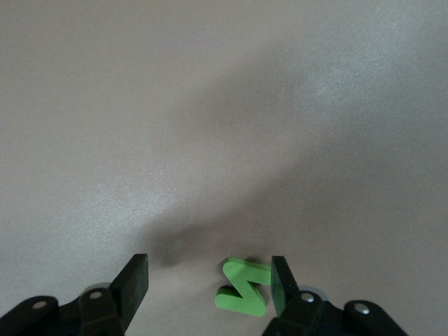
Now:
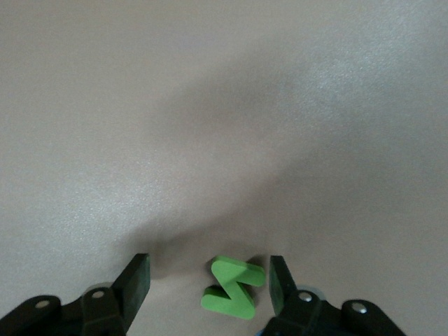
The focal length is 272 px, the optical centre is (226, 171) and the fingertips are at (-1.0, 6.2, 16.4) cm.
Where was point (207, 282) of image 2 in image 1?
[220, 282]
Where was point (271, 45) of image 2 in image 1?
[269, 57]
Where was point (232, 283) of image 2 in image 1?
[243, 282]
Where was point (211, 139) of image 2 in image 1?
[217, 148]
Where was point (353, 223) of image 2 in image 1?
[357, 222]
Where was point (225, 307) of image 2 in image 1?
[238, 306]
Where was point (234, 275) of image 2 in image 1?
[244, 275]
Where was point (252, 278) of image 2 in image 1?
[261, 277]
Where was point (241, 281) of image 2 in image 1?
[252, 280]
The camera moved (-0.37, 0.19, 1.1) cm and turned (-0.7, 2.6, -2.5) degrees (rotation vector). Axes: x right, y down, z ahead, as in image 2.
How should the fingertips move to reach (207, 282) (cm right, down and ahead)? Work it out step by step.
Same point in image 1: (220, 282)
Lens distortion: small
With the camera's turn undone = (220, 282) rotated by (0.7, -2.6, 2.5) degrees = (203, 278)
Disparity in x = 203 - 207 = -4 px, too small to triangulate
Depth by eye ≈ 16.2 cm
Right of the camera = (x - centre x) * depth / focal length = (207 - 226) * 16.2 / 272 = -1.1 cm
Down from the camera = (y - centre y) * depth / focal length = (282 - 171) * 16.2 / 272 = 6.6 cm
From the fingertips = (right, down, depth) - fingertips = (-1.1, 6.6, 16.2) - (-1.0, 6.2, 16.4) = (-0.1, 0.4, -0.2) cm
Between the fingers? yes
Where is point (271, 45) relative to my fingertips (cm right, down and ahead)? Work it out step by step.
Same point in image 1: (269, 57)
Lens distortion: small
With the camera's turn undone = (269, 57) rotated by (0.7, -2.6, 2.5) degrees = (262, 56)
Disparity in y = 56 - 45 = 11 px
Pixels from centre = 56 - 171 = -115 px
Depth = (focal length * move down - pixels from centre * move ahead) / disparity = (272 * 0.19 - (-115) * 1.1) / 11 = (51.68 - (-126.5)) / 11 = 178.18 / 11 = 16.2 cm
Right of the camera = (x - centre x) * depth / focal length = (271 - 226) * 16.2 / 272 = 2.7 cm
Down from the camera = (y - centre y) * depth / focal length = (45 - 171) * 16.2 / 272 = -7.5 cm
From the fingertips = (right, down, depth) - fingertips = (2.7, -7.5, 16.2) - (-1.0, 6.2, 16.4) = (3.7, -13.7, -0.2) cm
Between the fingers? no
